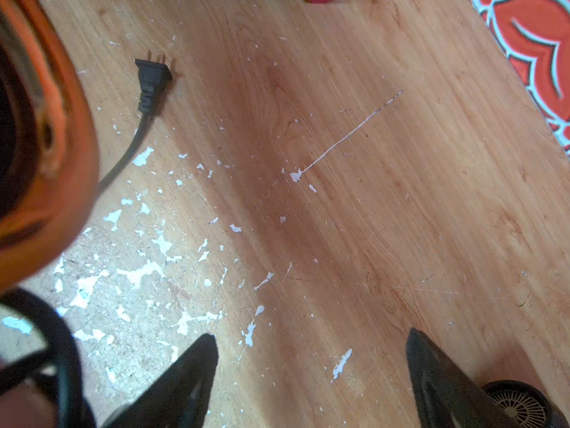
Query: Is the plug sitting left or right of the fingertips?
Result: Left.
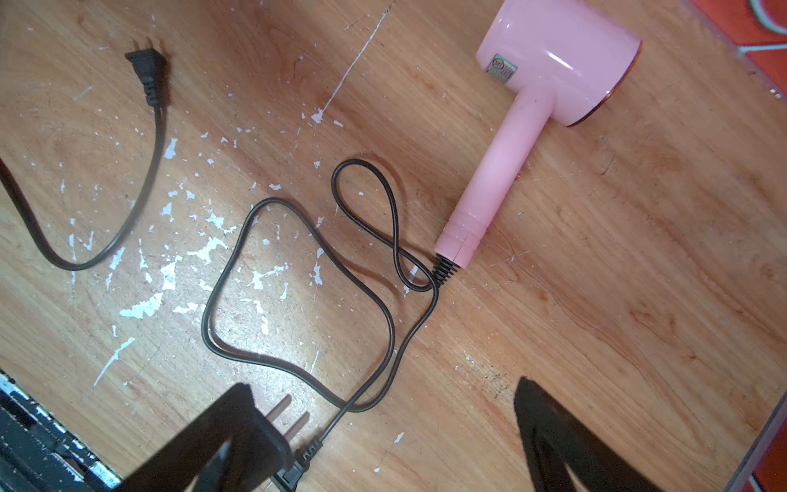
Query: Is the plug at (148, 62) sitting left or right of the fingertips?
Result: Left.
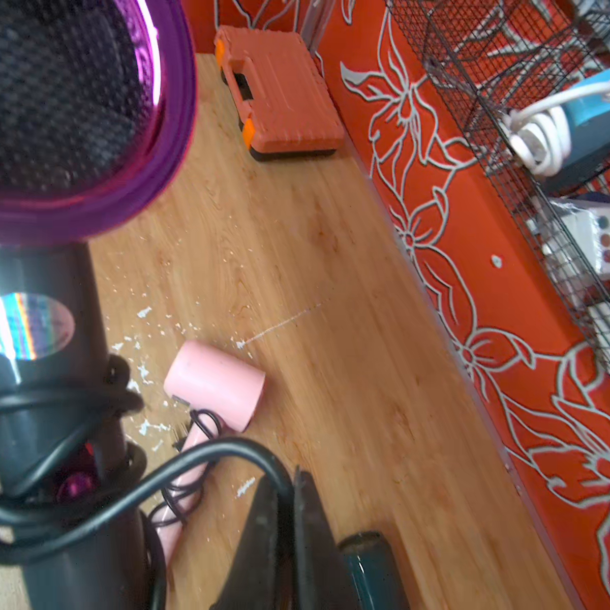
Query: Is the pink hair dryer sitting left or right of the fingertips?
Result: Left.
